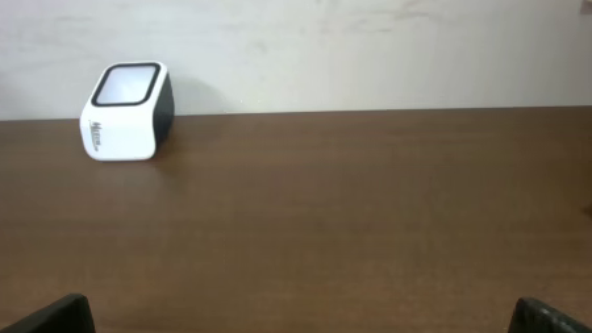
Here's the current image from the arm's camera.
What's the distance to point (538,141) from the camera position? 52.5 centimeters
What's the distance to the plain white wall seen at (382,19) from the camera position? 56.7 centimeters
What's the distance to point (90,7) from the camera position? 57.7 centimeters
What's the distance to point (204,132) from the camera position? 59.5 centimeters
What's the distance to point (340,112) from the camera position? 62.9 centimeters
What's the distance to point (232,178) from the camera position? 48.3 centimeters
